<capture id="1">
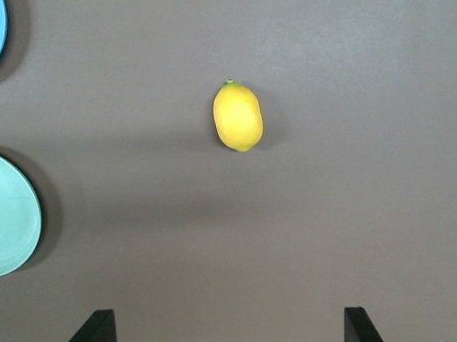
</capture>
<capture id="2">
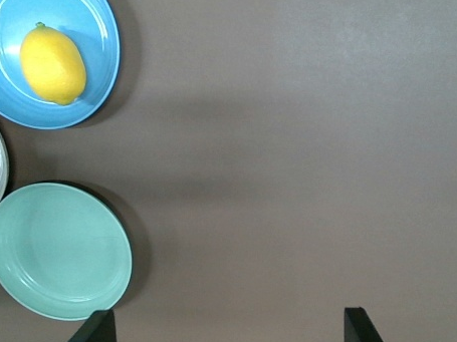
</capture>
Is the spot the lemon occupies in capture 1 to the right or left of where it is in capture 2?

right

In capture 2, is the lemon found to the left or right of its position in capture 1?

left

